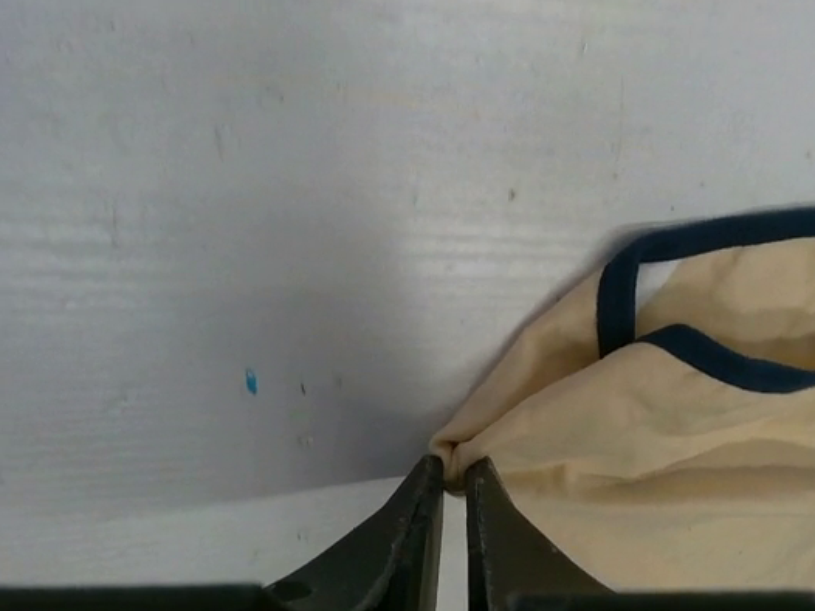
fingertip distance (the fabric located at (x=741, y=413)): 8.2 centimeters
